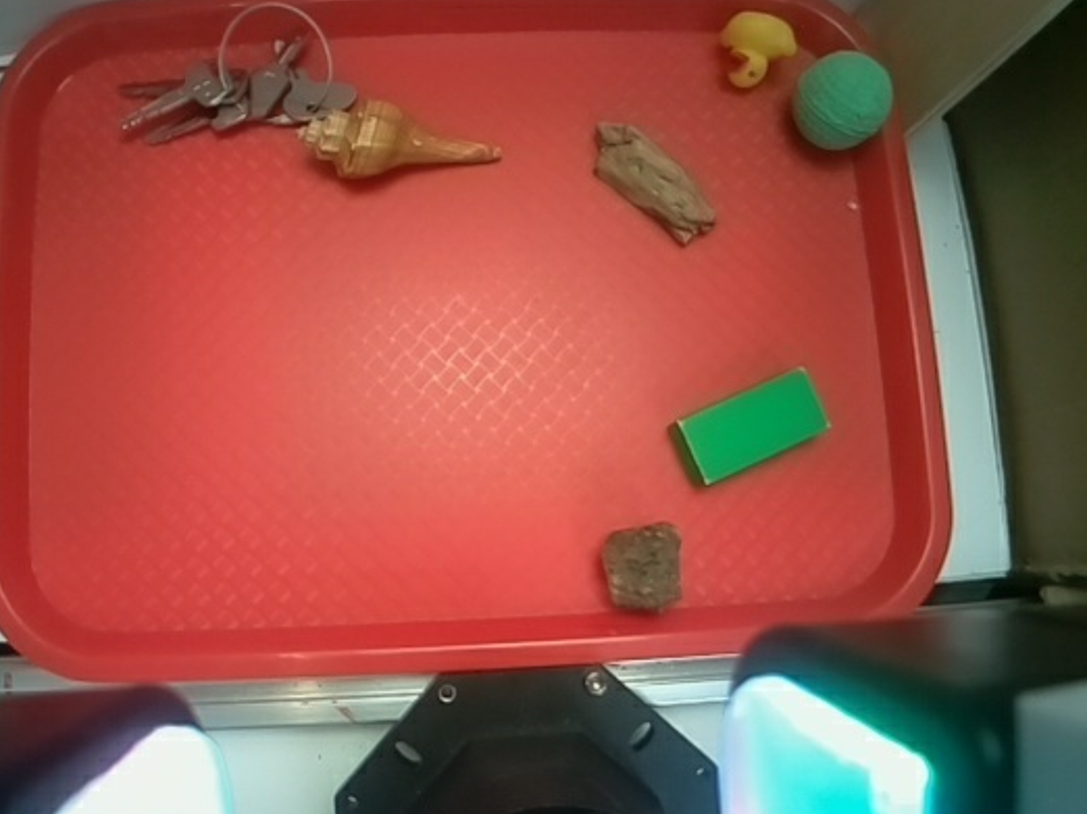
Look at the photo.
Prompt: If the green block near (750, 427) is your reference, is the teal ball up or down in this image?
Response: up

Prompt: Is the width of the teal ball larger than 30mm? Write 1 for yes and 0 for no.
Response: 1

Prompt: Is the measured width of the green block near (750, 427) below 10mm? Write 1 for yes and 0 for no.
Response: 0

Prompt: To sit in the horizontal centre of the image, should the green block near (750, 427) move right or left?
Response: left

